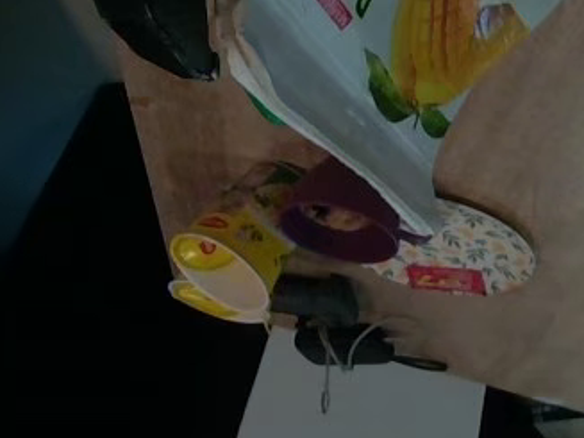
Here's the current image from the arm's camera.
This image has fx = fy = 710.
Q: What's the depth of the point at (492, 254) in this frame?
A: Close to 57.1 centimeters.
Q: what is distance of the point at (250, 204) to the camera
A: That's 53.4 centimeters.
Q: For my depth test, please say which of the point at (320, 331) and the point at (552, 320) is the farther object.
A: The farther one is the point at (320, 331).
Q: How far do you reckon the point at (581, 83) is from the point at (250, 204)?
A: It comes to 25.4 centimeters.
